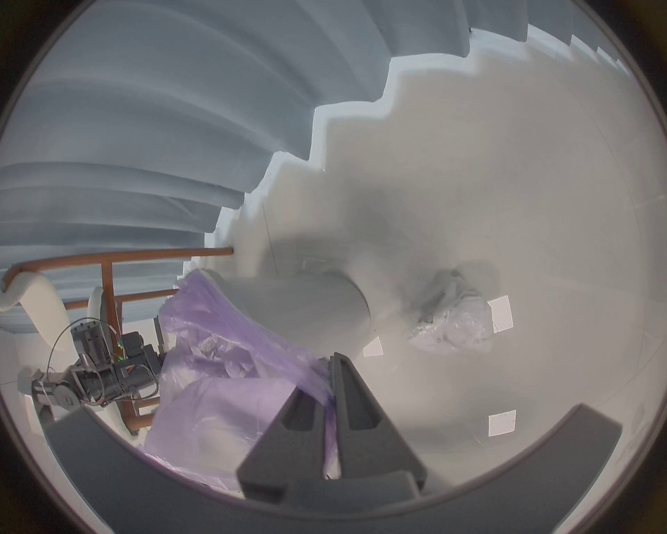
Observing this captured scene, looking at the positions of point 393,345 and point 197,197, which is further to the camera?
point 197,197

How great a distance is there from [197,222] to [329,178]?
17.84 inches

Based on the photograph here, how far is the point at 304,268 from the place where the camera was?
1.270ft

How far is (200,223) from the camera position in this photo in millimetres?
495

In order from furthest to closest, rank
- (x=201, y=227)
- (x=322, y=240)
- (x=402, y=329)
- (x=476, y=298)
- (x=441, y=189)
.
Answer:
(x=201, y=227) > (x=322, y=240) > (x=402, y=329) > (x=441, y=189) > (x=476, y=298)

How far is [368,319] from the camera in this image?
1.011 feet

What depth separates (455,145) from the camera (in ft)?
0.69

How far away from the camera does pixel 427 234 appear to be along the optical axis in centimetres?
25.3

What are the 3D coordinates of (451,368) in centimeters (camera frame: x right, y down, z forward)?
(19.7, 16.7, 23.7)

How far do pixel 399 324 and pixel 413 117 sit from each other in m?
0.36

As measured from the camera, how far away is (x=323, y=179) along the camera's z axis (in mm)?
343

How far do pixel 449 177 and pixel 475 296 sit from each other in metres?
0.18

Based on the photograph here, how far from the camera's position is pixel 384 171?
278mm

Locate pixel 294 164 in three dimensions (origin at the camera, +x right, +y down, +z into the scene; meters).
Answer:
(-0.089, -0.241, 0.383)

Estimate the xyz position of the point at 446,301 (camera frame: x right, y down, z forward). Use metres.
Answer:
(0.149, 0.044, 0.208)

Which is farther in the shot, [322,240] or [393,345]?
[322,240]

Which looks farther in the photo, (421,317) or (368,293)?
(368,293)

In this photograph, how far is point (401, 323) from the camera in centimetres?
28.4

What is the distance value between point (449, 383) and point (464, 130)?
0.41 meters

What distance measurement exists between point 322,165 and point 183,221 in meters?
0.45

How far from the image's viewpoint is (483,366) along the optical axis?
20.8cm

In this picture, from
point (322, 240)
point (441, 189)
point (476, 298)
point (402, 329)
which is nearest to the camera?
point (476, 298)

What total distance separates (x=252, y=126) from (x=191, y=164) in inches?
6.69
